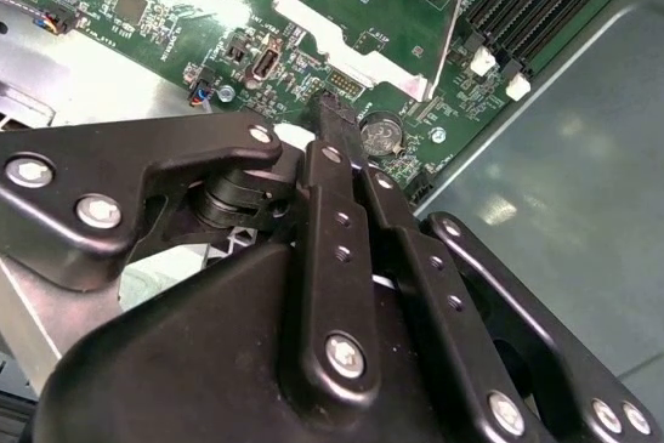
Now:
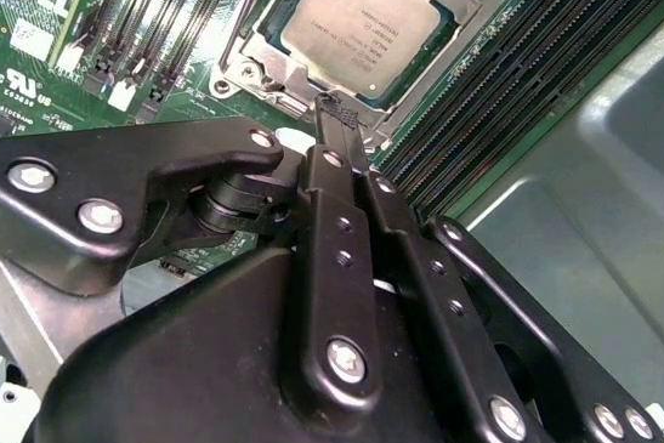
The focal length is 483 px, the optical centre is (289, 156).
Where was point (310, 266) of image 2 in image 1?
on the gripper
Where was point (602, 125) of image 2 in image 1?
out of view
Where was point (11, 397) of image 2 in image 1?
hidden
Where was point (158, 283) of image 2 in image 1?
hidden
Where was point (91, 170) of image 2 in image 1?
on the gripper
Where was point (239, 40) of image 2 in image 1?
out of view
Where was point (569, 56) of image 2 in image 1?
out of view
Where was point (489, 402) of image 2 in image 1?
on the gripper
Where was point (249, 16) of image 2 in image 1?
out of view
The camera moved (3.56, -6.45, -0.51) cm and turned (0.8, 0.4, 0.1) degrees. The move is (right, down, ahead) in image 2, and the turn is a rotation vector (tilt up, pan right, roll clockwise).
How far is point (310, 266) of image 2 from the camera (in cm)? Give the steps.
Same point in image 1: it moves with the camera, so can't triangulate
Depth by eye ~ 8.0 cm
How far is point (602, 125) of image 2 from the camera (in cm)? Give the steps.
Same point in image 1: out of view, so can't triangulate
Depth by eye ~ 17.5 cm
